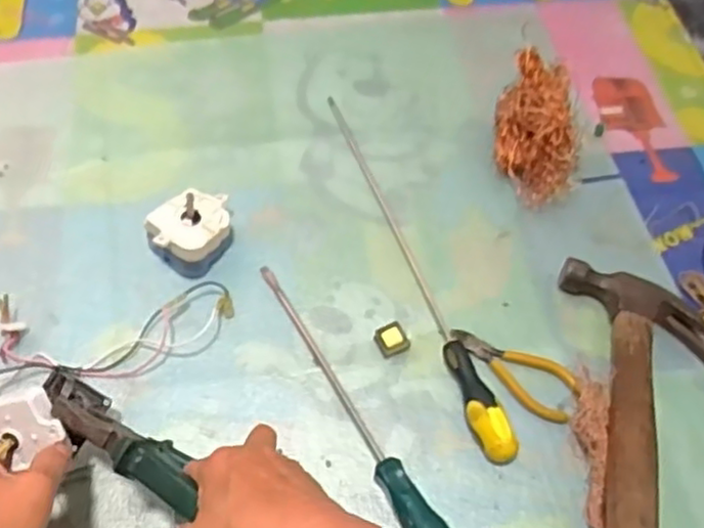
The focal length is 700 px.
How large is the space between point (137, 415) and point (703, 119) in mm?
606

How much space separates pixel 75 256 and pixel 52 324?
6.8cm

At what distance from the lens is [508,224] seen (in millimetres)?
637

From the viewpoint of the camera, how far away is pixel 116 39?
74.3cm

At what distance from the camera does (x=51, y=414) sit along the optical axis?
452 millimetres

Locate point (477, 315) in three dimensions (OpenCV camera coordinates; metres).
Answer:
(0.104, 0.043, 0.591)

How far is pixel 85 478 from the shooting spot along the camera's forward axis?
507 mm

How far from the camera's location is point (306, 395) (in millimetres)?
544

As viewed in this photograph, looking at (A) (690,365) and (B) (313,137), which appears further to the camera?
(B) (313,137)

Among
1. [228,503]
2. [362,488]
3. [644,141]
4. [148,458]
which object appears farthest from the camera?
[644,141]

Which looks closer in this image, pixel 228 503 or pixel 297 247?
pixel 228 503

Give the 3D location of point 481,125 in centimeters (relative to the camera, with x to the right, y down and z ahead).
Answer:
(12.6, -13.5, 69.3)

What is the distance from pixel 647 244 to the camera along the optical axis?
629 mm

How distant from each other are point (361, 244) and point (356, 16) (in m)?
0.29

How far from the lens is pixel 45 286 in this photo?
592mm

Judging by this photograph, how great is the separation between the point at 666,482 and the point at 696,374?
8.8 centimetres

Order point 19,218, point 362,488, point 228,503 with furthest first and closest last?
point 19,218, point 362,488, point 228,503

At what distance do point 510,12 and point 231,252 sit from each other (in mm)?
413

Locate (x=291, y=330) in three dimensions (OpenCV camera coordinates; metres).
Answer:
(-0.050, 0.054, 0.573)

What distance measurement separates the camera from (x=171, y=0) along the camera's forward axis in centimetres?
77.9

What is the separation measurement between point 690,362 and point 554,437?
133 mm

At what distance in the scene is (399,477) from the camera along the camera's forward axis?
49.1 centimetres
